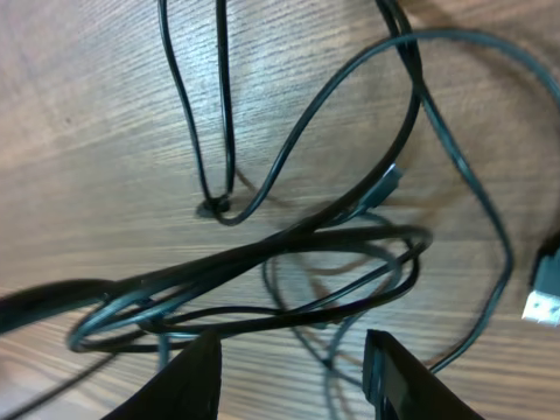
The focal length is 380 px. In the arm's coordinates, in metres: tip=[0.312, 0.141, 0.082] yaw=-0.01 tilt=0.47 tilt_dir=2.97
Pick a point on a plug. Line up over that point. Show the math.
Plug: pixel (557, 267)
Where the gripper would land: (390, 224)
Offset right in the picture ≈ 0.066 m
Offset up in the picture ≈ -0.005 m
Picture right, in the arm's axes = (cos(yaw), sin(yaw)) = (cos(-0.01), sin(-0.01)) = (1.000, -0.010)
Picture up, in the arm's axes = (-sin(yaw), cos(yaw)) = (0.010, 1.000)
Move = offset right · picture right + offset up · picture up = 0.066 · (1.000, -0.010) + (-0.005) · (0.010, 1.000) = (0.066, -0.006) m
Target = tip + move = (0.312, 0.141) + (0.066, -0.006) = (0.378, 0.135) m
Distance to move = √(0.066² + (-0.006)²) = 0.066 m
Lined up before moving (within 0.02 m)? 0.066 ≥ 0.02, so no
